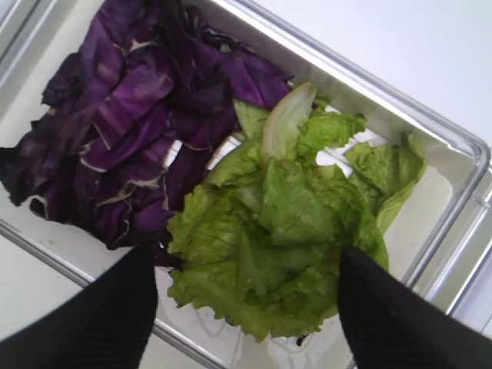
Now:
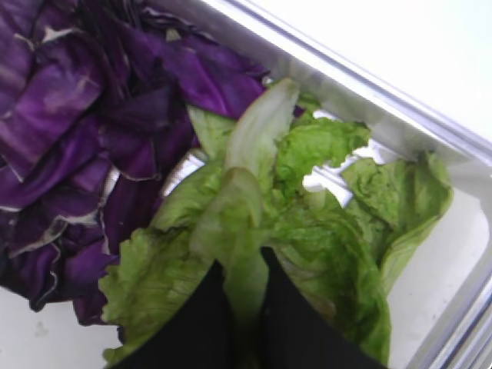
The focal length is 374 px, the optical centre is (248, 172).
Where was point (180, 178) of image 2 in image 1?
[222, 155]
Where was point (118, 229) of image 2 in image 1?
[177, 190]
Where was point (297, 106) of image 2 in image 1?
[313, 102]
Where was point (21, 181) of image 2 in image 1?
[109, 149]
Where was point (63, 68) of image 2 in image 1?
[149, 68]
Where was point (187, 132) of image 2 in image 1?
[232, 118]
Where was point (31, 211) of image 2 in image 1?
[110, 175]
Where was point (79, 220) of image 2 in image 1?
[146, 183]
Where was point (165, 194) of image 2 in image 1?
[209, 167]
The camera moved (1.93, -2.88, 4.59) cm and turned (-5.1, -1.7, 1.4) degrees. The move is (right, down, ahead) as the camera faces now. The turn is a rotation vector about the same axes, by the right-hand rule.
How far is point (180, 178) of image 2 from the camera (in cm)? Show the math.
Match in image 1: (222, 155)
Lens distortion: small
Corrected for the turn = (222, 155) rotated by (5.1, 1.7, -1.4) degrees = (232, 122)
Parallax in y = 122 − 178 = -56 px
Pixels from centre = 122 − 172 = -50 px
Depth = (focal length × move down − pixels from centre × move ahead) / parallax = (374 × (-2.88) − (-50) × 4.59) / (-56) = (-1077.12 − (-229.5)) / (-56) = -847.62 / (-56) = 15.1 cm
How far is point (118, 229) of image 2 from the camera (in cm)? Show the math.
Match in image 1: (177, 190)
Lens distortion: small
Corrected for the turn = (177, 190) rotated by (5.1, 1.7, -1.4) degrees = (189, 158)
Parallax in x = 189 − 118 = 71 px
Pixels from centre = 189 − 248 = -59 px
Depth = (focal length × move right − pixels from centre × move ahead) / parallax = (374 × 1.93 − (-59) × 4.59) / 71 = (721.82 − (-270.81)) / 71 = 992.63 / 71 = 14.0 cm
